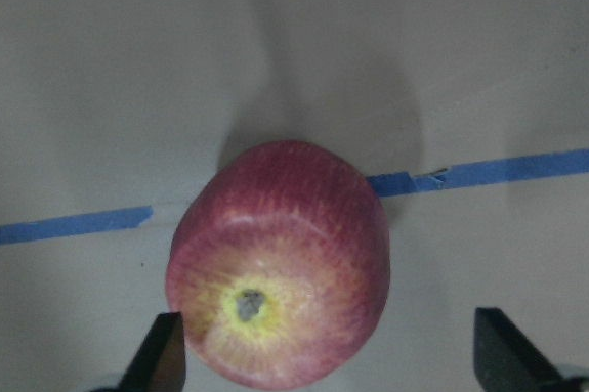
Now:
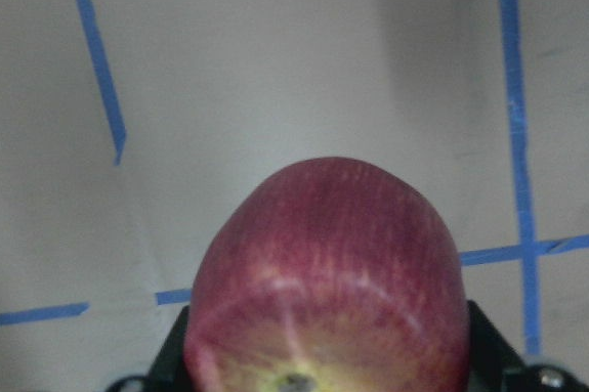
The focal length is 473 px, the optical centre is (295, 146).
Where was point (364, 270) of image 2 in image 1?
moved
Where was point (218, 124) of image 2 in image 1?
out of view
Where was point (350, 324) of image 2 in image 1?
moved
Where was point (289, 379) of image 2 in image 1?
moved
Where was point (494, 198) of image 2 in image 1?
out of view
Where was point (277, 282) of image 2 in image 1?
moved
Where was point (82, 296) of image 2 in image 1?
[137, 197]
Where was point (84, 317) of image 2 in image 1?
[142, 230]
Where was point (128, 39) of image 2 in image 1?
out of view
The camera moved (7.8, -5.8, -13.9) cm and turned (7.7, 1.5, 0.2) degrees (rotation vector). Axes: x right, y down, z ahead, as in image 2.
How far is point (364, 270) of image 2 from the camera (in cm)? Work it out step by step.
In image 1: it moved, so can't triangulate
Depth ≈ 12.0 cm
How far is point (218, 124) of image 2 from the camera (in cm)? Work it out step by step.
In image 1: out of view, so can't triangulate
Depth ≈ 29.5 cm
